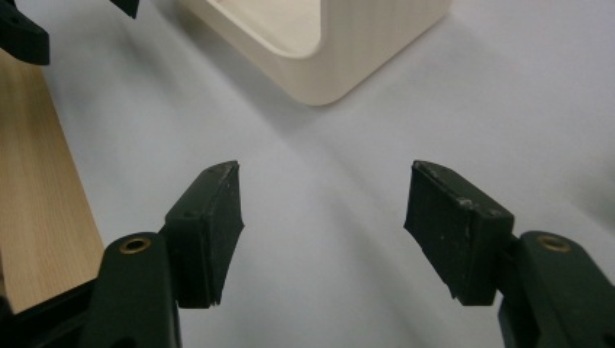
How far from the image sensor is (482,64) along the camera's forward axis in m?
0.187

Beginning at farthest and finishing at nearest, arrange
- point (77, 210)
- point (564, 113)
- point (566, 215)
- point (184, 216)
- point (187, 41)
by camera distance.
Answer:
point (187, 41), point (77, 210), point (564, 113), point (566, 215), point (184, 216)

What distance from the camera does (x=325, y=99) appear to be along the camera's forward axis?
182 mm

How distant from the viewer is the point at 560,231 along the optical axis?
135mm

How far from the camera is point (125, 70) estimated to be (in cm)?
25.7

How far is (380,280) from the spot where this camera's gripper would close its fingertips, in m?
0.054

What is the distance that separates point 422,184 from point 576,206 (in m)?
0.097

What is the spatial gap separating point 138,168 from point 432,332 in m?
0.189

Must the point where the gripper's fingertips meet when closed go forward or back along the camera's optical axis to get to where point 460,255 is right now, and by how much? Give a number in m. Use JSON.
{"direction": "back", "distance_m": 0.035}

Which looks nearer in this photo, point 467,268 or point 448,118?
point 467,268

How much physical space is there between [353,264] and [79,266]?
162 mm

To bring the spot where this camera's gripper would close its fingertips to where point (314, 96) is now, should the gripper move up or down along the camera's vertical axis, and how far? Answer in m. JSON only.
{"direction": "up", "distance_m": 0.053}

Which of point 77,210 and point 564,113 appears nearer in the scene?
point 564,113

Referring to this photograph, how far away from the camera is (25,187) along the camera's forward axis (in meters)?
0.223

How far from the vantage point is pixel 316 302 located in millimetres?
142

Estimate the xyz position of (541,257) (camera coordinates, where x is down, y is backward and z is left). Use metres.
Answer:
(0.017, -0.064, -0.048)

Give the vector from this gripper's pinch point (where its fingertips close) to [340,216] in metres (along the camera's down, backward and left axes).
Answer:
(0.013, -0.047, -0.008)

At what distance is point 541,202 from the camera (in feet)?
0.467

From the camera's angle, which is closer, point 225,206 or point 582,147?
point 225,206

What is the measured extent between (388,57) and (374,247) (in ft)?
0.382

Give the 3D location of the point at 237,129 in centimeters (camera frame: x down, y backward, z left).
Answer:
(-2.9, -20.1, 4.4)

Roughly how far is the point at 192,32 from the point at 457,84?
21.1cm

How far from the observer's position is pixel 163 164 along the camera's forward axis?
20.0 cm

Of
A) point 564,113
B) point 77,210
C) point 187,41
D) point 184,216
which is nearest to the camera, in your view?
point 184,216

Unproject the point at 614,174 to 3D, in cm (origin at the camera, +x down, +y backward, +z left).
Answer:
(0.0, -14.2, -14.0)

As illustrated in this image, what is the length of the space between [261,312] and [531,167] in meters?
0.146

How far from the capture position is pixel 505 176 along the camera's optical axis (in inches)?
5.97
